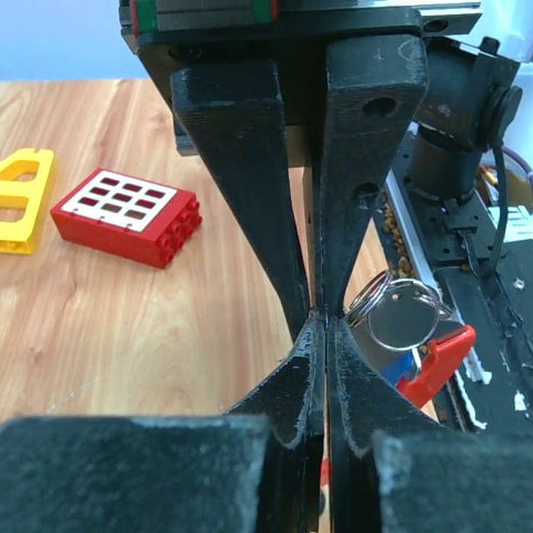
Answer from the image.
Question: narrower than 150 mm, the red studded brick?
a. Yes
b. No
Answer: a

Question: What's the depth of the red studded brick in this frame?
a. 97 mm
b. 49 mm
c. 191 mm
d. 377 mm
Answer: d

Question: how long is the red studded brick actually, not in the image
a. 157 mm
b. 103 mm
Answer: b

